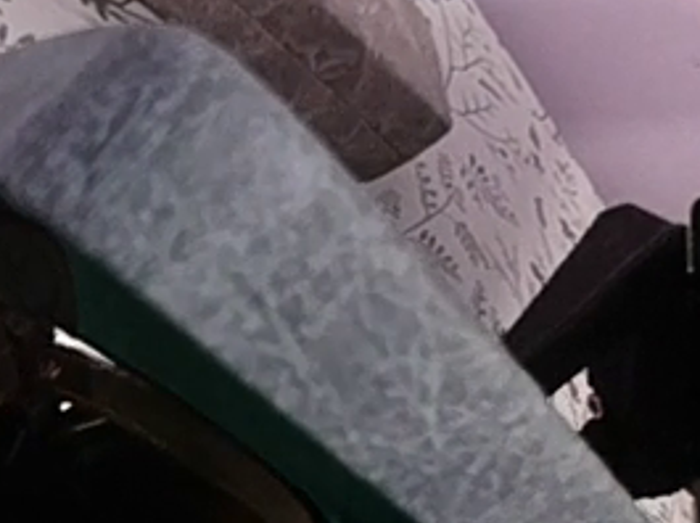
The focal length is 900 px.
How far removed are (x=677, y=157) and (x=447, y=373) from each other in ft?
1.95

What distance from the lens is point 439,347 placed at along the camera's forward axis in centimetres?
7.1

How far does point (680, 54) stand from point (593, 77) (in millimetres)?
65

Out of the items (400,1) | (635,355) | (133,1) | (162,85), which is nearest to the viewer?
(162,85)

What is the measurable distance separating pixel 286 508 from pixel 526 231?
308 mm

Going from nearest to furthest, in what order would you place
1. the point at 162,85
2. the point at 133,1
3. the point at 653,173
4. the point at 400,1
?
the point at 162,85
the point at 133,1
the point at 400,1
the point at 653,173

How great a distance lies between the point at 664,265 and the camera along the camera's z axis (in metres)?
0.17

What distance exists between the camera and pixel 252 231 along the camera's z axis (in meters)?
0.06

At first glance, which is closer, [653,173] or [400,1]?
[400,1]

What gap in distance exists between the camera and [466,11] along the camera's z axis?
1.812ft

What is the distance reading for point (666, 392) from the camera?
6.82 inches

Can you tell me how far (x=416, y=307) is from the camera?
69mm

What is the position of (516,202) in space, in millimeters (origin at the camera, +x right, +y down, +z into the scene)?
(76, -28, 409)

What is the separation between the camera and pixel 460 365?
72 millimetres

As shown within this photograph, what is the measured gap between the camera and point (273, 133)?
6.2cm

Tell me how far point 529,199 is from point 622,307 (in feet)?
0.89

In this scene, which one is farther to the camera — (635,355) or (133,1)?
(133,1)

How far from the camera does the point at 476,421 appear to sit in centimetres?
7.5

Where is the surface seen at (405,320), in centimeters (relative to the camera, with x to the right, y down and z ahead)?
(0.4, 0.5, 6.9)

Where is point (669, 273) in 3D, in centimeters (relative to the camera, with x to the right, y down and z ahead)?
(6.2, 0.1, 16.9)

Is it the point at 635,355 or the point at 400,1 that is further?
the point at 400,1

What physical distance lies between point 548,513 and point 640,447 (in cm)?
10.0
